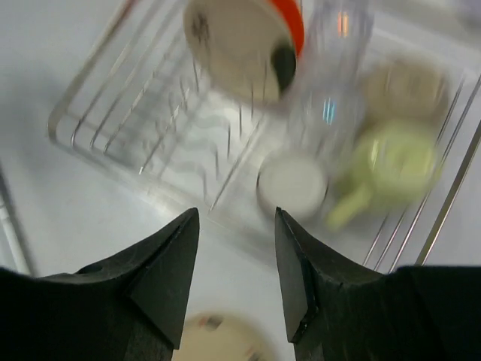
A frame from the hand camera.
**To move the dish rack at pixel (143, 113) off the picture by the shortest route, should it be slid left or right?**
left

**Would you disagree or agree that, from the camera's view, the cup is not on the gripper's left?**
agree

